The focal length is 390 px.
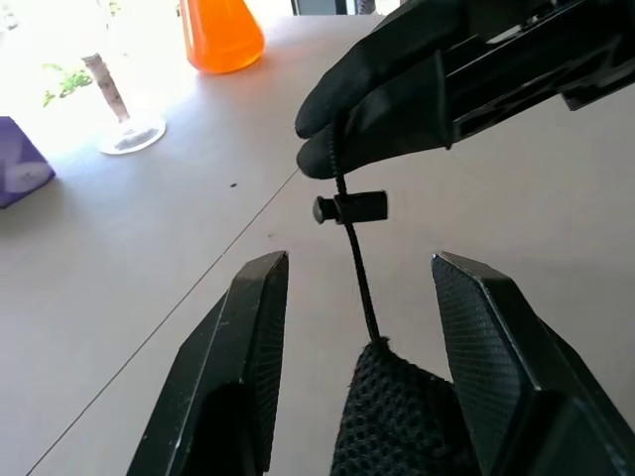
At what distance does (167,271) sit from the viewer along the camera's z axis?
24.3 cm

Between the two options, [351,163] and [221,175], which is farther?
[221,175]

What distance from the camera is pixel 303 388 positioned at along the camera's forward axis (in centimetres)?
16.5

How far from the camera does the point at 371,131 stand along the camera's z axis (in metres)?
0.099

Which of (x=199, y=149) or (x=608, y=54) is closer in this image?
(x=608, y=54)

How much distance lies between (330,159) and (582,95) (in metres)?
0.069

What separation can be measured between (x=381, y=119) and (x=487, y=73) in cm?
2.6

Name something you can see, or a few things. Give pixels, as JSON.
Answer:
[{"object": "thin cord", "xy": [357, 269]}]

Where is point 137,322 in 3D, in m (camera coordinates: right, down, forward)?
(-0.101, 0.047, 0.217)

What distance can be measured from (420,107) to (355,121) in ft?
0.055

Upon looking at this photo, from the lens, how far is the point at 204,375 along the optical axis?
0.061 m

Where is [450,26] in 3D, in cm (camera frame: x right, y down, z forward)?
(3.1, -5.0, 9.1)

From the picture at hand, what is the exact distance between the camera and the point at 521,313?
2.71 inches

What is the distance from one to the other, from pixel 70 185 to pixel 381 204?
0.328m

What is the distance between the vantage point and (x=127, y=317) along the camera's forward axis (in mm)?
221

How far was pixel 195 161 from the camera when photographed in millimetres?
340

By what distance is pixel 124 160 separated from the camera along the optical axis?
366mm

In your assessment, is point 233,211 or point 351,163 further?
point 233,211
